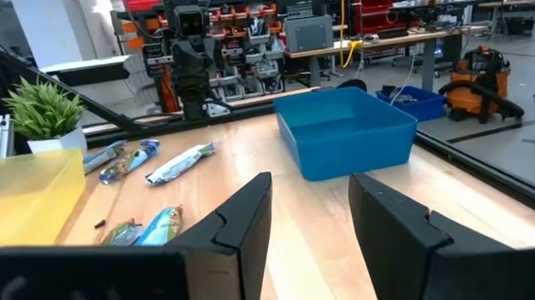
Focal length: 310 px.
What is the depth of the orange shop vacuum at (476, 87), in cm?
247.1
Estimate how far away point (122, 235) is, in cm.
36.0
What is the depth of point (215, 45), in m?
0.576
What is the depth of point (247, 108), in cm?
77.9
